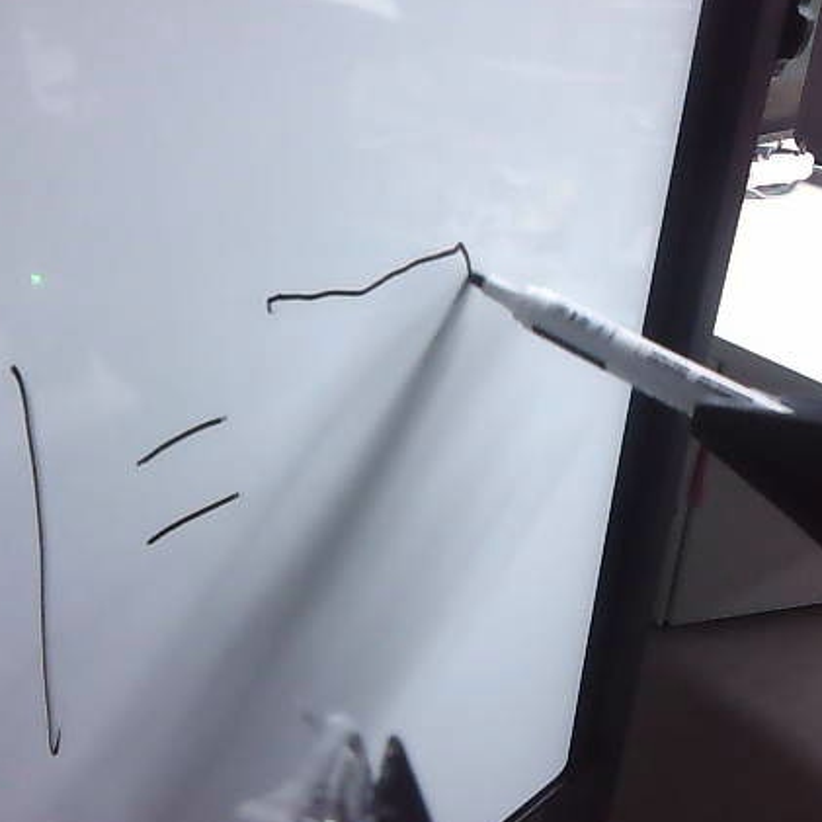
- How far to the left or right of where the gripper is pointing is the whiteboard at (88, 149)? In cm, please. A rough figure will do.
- left by 8 cm
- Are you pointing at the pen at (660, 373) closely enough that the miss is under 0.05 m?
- no
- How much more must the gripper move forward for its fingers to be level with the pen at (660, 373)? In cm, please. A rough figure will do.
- 18 cm
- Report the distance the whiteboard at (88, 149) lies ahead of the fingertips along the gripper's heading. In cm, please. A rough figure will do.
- 14 cm
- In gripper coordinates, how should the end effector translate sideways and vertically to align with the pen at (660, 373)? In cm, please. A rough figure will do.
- right by 7 cm, then down by 4 cm
